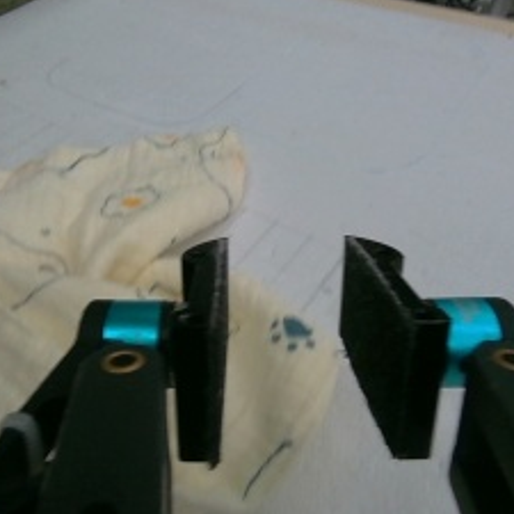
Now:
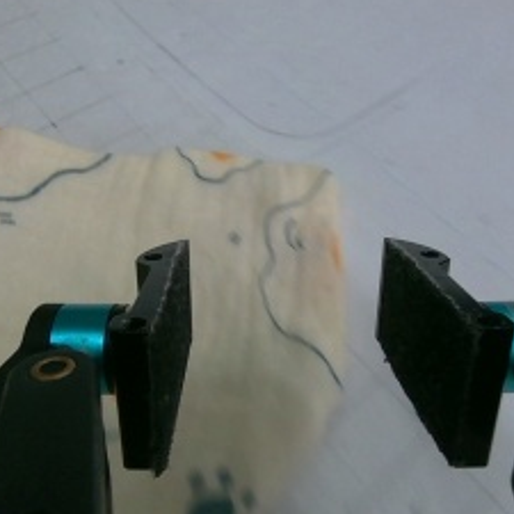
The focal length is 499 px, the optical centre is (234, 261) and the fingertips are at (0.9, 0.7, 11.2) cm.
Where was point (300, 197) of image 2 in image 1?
[215, 145]
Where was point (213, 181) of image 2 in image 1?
[167, 146]
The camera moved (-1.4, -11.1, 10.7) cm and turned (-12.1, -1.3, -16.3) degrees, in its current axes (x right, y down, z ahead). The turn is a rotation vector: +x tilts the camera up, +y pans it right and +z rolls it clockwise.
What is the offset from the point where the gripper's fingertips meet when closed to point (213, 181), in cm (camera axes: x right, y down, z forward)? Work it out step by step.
Match in image 1: (167, 146)
Lens distortion: small
Corrected for the turn = (167, 146) rotated by (12.1, 1.3, 16.3) degrees = (227, 15)
Disparity in y = 15 - 181 = -166 px
Pixels from centre = 15 - 261 = -246 px
Depth = (focal length × move down - pixels from centre × move ahead) / disparity = (499 × (-11.1) - (-246) × 10.7) / (-166) = (-5538.9 - (-2632.2)) / (-166) = -2906.7 / (-166) = 17.5 cm
Right of the camera = (x - centre x) × depth / focal length = (213 - 234) × 17.5 / 499 = -0.7 cm
Down from the camera = (y - centre y) × depth / focal length = (181 - 261) × 17.5 / 499 = -2.8 cm
From the fingertips = (right, down, depth) - fingertips = (-0.7, -2.8, 17.5) - (0.9, 0.7, 11.2) = (-1.6, -3.5, 6.3) cm
Between the fingers? no
